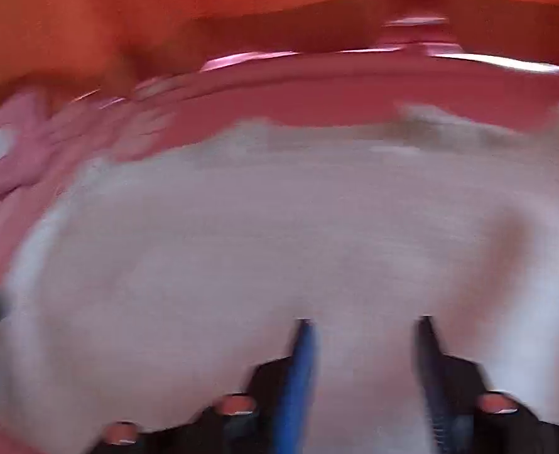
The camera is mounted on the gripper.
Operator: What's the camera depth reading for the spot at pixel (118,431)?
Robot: 7 cm.
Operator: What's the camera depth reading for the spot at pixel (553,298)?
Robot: 14 cm.
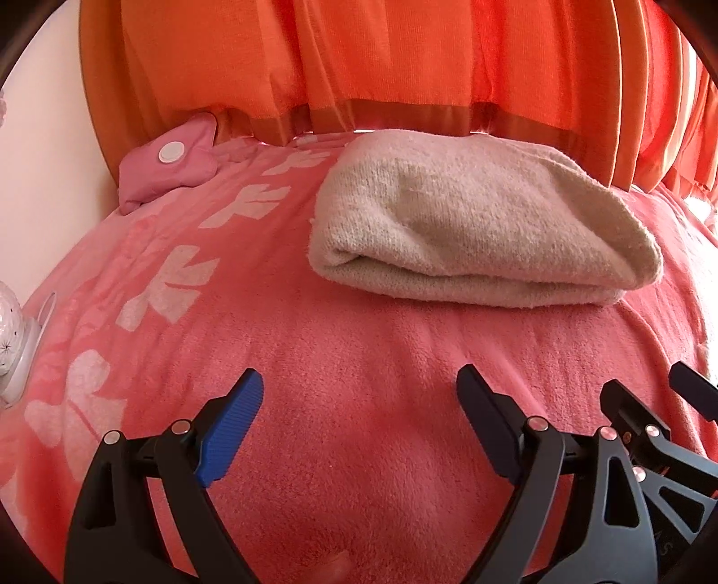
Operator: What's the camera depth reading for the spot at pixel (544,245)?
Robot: 12 cm.
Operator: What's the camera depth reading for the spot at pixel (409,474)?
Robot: 10 cm.
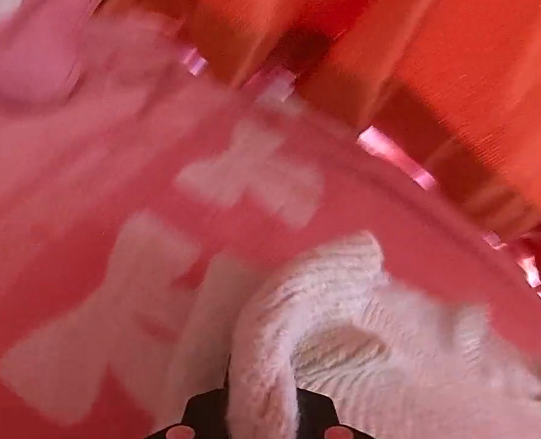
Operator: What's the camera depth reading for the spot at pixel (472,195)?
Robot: 33 cm.
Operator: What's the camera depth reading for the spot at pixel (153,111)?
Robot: 24 cm.
